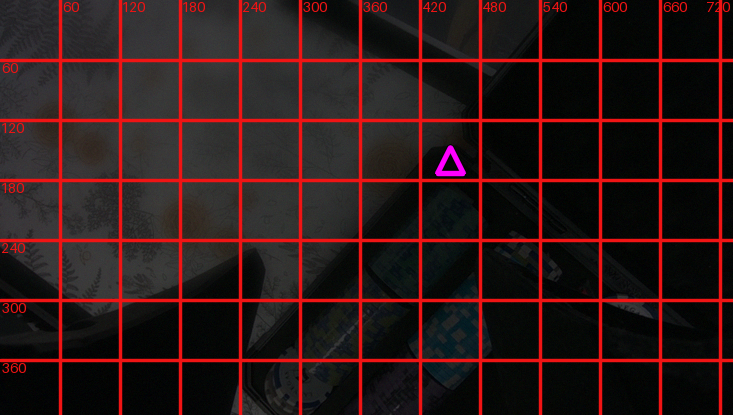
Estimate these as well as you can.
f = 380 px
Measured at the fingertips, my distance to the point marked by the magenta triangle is eleven centimetres.
